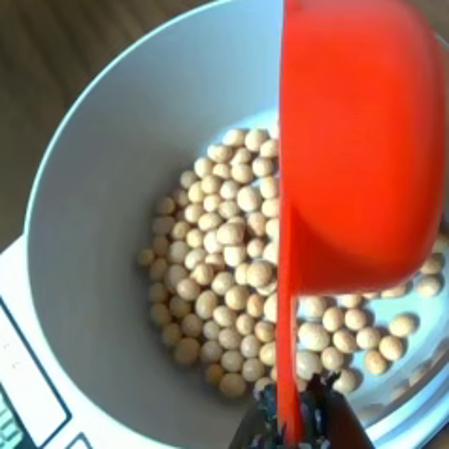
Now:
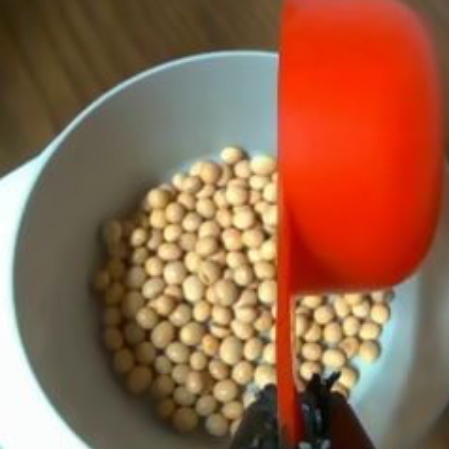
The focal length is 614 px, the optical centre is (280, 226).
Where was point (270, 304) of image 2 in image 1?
hidden
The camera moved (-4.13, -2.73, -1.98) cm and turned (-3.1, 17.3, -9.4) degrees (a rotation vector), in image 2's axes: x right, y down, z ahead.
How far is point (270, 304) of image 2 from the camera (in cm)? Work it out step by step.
In image 1: hidden, so can't triangulate
Depth ≈ 18.8 cm
